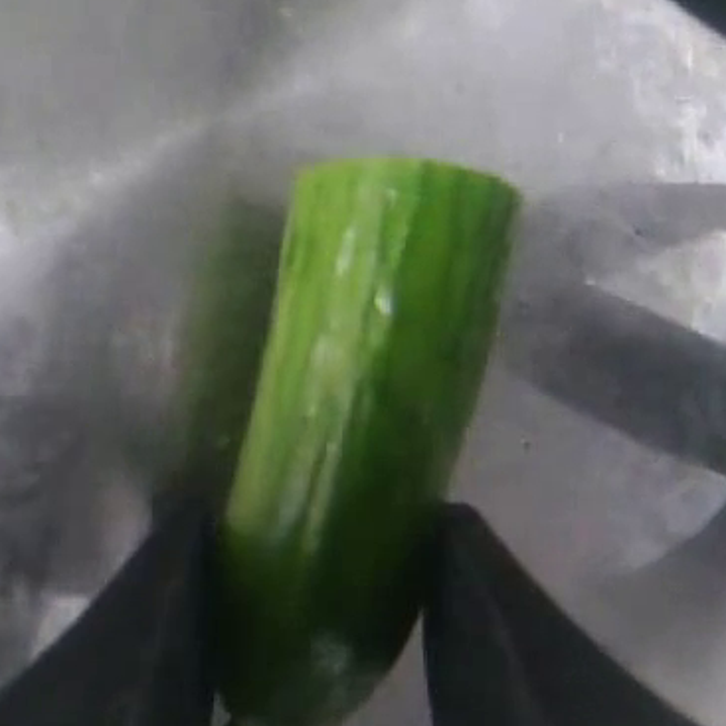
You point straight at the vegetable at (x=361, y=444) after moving 4 mm to the right and 25 mm up.
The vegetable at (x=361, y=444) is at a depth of 99 mm.
